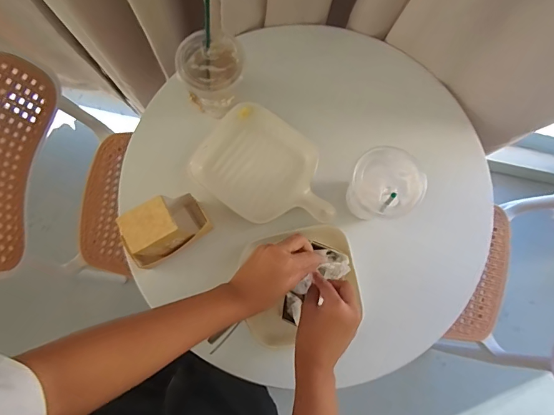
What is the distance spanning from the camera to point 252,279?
44.2 centimetres

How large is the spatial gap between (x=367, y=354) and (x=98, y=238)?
2.021ft

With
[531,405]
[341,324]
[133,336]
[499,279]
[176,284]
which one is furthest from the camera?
[531,405]

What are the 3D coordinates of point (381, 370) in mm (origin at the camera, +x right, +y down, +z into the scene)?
(152, 237, 568)

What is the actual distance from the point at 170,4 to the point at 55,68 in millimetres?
583

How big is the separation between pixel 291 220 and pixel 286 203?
0.034 m

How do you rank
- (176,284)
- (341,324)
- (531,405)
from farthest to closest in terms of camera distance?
(531,405) → (176,284) → (341,324)

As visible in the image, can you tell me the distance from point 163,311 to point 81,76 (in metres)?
0.928

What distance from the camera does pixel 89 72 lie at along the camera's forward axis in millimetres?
1070

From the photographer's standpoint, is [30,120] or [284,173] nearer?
[284,173]

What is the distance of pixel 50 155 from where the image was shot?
127.5 cm

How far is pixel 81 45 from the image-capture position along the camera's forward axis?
2.667ft

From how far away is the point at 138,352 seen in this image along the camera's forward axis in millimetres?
363

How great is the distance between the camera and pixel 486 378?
114.6cm

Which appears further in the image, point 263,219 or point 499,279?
point 499,279

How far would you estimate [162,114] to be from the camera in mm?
635

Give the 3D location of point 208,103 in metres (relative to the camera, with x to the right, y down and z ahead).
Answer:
(-0.102, -0.154, 0.568)

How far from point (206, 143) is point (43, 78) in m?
0.342

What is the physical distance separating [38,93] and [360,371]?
718 mm

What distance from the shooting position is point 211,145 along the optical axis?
23.81 inches

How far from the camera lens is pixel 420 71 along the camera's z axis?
2.178ft

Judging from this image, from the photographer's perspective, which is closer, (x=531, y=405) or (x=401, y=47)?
(x=401, y=47)

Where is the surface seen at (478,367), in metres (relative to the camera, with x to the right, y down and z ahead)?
(0.583, 0.466, 1.138)
